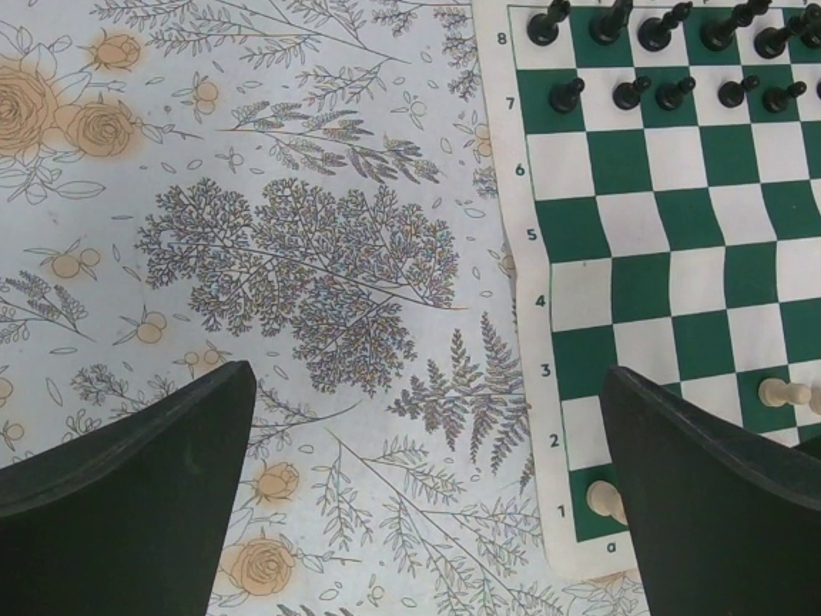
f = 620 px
Looking at the image, does the board seen at (706, 217) sit to the right of the end effector?
yes
The pawn seen at (669, 96) sideways from the fingers: how far? In cm, please.
For the pawn seen at (669, 96): 13.4 centimeters right.
how far away is the board seen at (706, 217) from the camera in this shot
In cm, please.
About 35.7 centimeters from the camera.
How far ahead of the fingertips, along the gripper's axis, is the pawn seen at (669, 96)? In cm, please.
About 23.6 centimeters, forward only.
